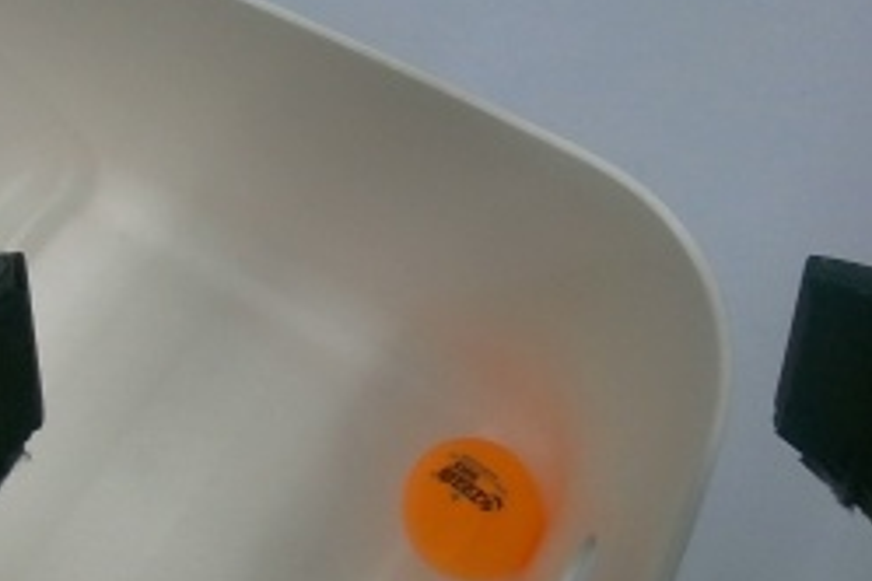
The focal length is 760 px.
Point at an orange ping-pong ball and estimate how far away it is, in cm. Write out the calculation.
Position in the image: (471, 502)
Edge pixels: (474, 439), (474, 579)
Apparent span = 579 - 439 = 140 px
Real span ≈ 4.2 cm
Distance from the camera = focal length · real span / apparent span = 760 · 4.2 / 140 = 22.8 cm
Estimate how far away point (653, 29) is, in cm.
31.8
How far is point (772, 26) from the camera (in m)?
0.312
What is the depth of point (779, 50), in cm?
30.7
